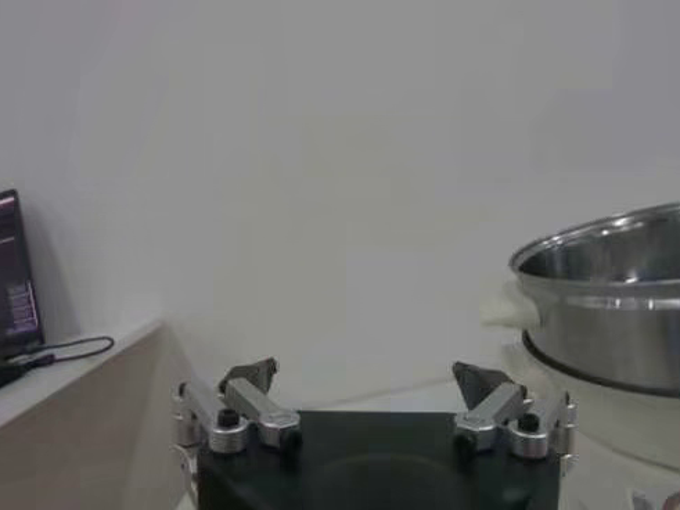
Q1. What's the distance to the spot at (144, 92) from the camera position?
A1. 685 millimetres

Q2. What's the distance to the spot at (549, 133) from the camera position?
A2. 620 millimetres

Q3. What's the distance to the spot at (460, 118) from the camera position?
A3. 633 millimetres

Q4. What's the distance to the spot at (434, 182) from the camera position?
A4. 649 millimetres

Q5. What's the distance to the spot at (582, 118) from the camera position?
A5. 611 millimetres

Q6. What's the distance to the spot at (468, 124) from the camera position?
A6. 632 millimetres

